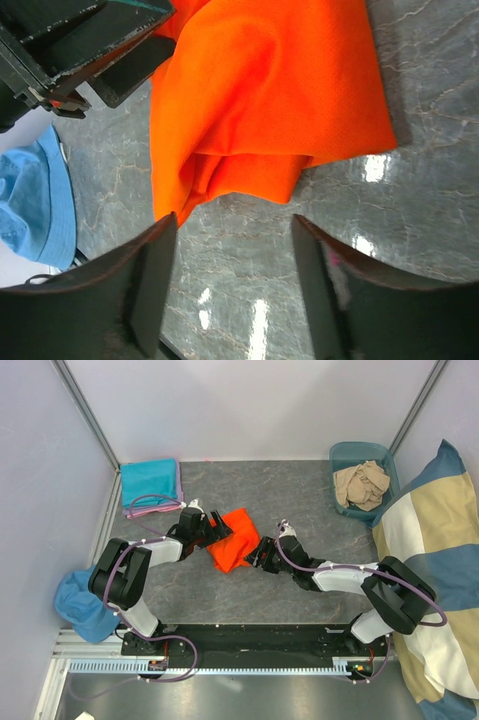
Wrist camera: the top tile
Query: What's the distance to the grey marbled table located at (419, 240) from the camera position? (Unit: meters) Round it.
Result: Roughly 0.14 meters from the viewpoint.
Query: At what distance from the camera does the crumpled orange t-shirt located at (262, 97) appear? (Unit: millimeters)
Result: That's 158 millimeters.
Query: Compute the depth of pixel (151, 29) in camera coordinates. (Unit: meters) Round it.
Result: The camera is 0.17 meters from pixel (151, 29).
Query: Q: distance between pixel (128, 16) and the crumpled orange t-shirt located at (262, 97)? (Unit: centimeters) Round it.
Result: It's about 9 centimeters.
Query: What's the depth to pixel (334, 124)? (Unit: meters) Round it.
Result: That's 0.13 meters.
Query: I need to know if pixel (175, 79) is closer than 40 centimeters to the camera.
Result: yep
